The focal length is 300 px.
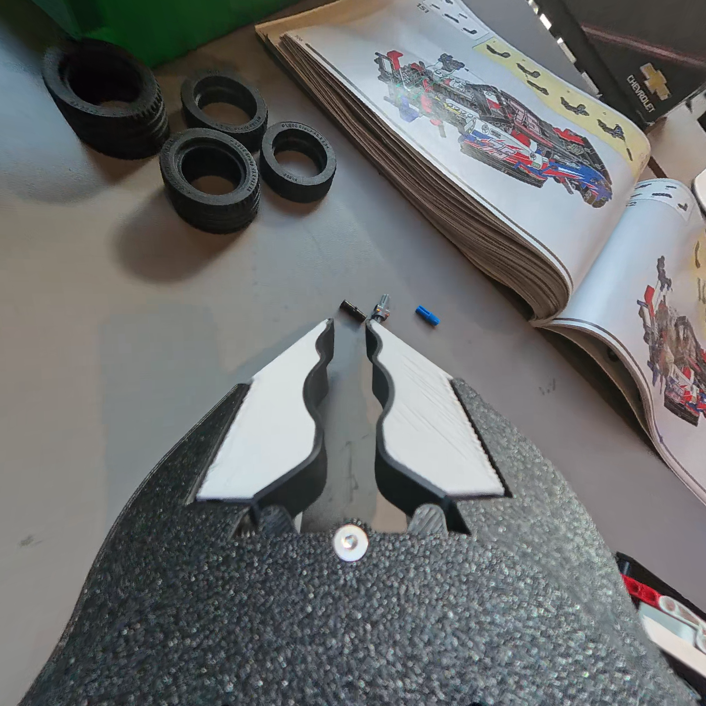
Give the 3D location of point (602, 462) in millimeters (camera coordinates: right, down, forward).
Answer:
(171, 75, 203)

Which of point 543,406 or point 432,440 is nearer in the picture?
point 432,440

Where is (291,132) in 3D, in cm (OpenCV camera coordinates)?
(-3.5, -12.5, 16.8)

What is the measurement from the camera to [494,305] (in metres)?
0.204

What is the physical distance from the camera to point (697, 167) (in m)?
0.354

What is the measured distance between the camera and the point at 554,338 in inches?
8.47

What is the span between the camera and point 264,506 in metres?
0.062

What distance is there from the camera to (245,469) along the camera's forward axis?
6.8 centimetres

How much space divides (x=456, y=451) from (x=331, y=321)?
87 mm

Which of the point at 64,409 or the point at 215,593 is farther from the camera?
the point at 64,409

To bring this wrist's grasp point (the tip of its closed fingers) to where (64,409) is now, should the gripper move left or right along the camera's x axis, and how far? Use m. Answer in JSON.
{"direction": "left", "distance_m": 0.116}

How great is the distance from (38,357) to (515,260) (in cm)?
24.4

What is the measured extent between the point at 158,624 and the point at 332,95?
24.3 cm

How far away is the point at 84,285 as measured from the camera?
0.430ft

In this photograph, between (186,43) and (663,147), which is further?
(663,147)

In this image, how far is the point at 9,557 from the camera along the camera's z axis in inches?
4.15

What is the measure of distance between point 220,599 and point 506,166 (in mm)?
246

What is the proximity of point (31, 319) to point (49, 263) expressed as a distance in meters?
0.026

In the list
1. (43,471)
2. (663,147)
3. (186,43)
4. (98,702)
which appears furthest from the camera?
(663,147)

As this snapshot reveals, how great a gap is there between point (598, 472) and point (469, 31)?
1.173ft

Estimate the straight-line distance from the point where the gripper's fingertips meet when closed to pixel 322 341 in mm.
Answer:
38

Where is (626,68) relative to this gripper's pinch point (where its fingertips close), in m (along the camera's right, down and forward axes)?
(0.299, -0.296, 0.171)

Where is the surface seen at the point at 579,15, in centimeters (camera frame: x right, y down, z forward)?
(25.3, -37.7, 33.1)

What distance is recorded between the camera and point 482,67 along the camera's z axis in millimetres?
223

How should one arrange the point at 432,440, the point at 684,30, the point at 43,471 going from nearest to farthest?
the point at 432,440, the point at 43,471, the point at 684,30

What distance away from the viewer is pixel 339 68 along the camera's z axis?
0.581 ft

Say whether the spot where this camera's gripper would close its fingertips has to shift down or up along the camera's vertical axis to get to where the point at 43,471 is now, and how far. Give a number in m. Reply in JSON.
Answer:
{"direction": "down", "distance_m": 0.060}
